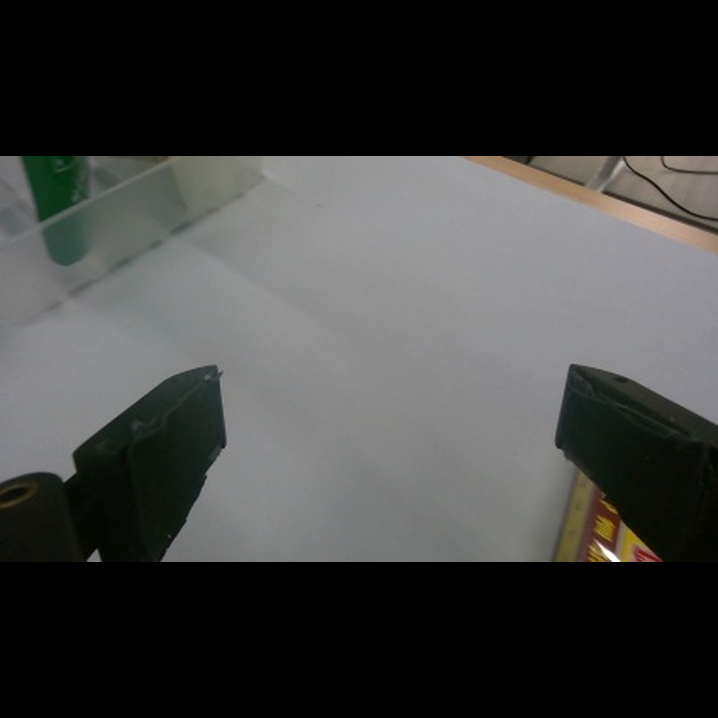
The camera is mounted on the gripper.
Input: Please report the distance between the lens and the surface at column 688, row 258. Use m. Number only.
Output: 0.251
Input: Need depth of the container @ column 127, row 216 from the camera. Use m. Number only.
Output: 0.228
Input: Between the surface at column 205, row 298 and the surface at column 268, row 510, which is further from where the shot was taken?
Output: surface at column 205, row 298
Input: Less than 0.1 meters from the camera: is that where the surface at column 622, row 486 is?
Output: Yep.
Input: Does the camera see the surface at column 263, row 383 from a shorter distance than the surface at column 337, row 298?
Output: Yep.
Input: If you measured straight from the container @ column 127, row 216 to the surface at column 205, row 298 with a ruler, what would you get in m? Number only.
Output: 0.070
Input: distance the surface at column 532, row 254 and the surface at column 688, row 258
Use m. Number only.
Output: 0.106
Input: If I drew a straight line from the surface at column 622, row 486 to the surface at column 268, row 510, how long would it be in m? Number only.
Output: 0.138
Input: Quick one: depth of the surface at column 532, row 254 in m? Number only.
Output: 0.254
